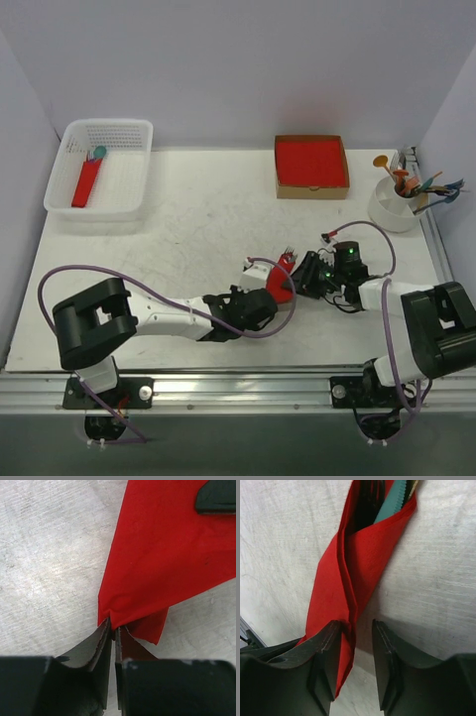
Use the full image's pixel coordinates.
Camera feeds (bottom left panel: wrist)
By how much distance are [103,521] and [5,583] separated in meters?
0.091

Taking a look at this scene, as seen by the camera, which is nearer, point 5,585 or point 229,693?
point 229,693

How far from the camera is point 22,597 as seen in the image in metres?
0.154

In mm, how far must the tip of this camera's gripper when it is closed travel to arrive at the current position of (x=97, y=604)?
21

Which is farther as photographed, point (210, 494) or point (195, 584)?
point (195, 584)

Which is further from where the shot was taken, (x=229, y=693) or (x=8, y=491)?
(x=8, y=491)

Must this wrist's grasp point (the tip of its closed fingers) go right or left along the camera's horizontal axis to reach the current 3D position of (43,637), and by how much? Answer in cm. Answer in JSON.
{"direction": "left", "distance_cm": 5.8}

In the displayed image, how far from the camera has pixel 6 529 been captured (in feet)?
0.490

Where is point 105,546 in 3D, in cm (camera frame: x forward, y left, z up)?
(15.3, 1.0, 4.0)

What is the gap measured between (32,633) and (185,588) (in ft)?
0.417

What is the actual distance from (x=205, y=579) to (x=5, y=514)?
0.162m

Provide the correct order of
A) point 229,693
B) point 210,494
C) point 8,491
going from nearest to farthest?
point 229,693 → point 210,494 → point 8,491

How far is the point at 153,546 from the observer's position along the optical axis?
0.147 meters

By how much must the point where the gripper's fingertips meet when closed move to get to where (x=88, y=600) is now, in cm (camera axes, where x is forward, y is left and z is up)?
(0.7, 2.1, 1.7)

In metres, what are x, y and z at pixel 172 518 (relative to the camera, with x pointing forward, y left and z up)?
(0.144, -0.041, 0.060)

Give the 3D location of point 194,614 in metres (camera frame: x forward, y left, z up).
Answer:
(0.160, -0.064, -0.014)

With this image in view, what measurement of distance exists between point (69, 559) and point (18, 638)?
0.250 ft

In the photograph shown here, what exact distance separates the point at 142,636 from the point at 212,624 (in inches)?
2.38

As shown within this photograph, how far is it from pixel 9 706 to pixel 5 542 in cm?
15.3

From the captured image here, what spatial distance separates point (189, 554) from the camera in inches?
5.77

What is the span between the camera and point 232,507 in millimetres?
109

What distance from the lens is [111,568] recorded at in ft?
0.495

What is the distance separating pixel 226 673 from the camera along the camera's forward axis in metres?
0.031

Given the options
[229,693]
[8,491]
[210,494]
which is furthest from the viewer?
[8,491]

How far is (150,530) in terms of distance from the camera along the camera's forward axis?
5.75 inches

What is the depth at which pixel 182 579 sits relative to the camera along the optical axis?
149 mm

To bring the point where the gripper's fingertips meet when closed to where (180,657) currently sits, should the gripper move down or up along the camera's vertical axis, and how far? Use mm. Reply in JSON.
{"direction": "down", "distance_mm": 32}
